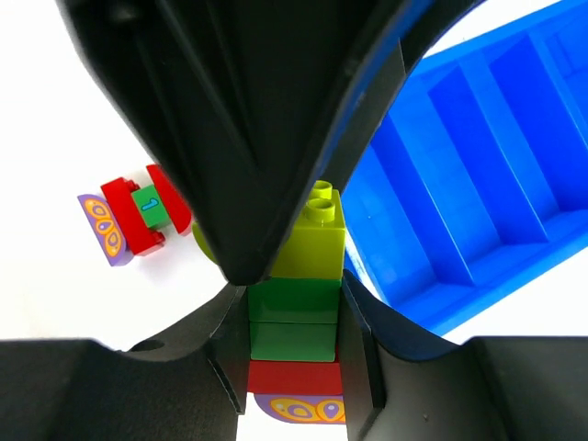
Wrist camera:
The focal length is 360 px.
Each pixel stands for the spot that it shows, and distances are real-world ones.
Between the spot at pixel 186,184 and the spot at pixel 288,369, the distance is 8 centimetres.
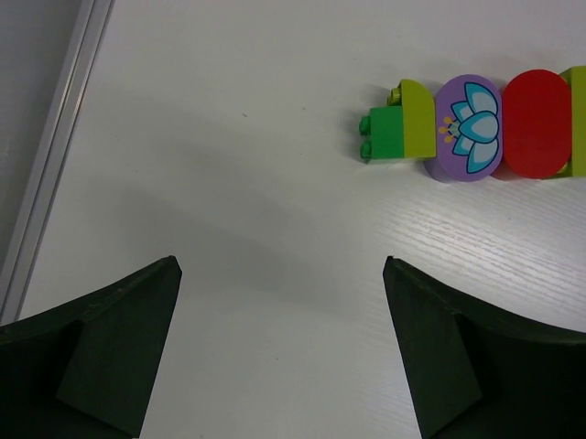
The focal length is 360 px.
Between the spot at pixel 156,144 and the spot at pixel 44,97, the distance is 10 centimetres.
